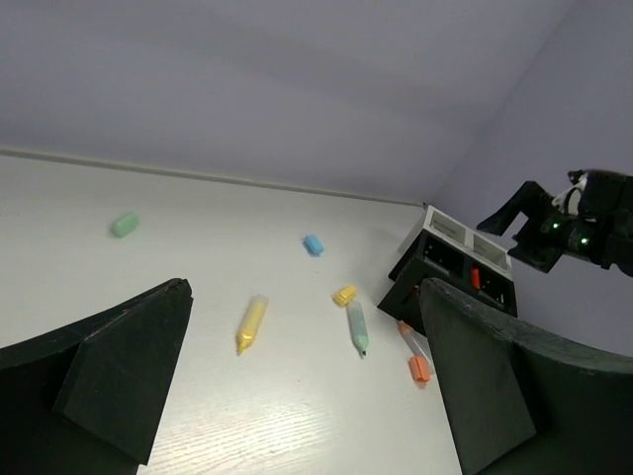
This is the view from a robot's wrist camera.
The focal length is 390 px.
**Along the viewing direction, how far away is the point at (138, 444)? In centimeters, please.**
10.8cm.

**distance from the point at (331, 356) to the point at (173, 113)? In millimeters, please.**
499mm.

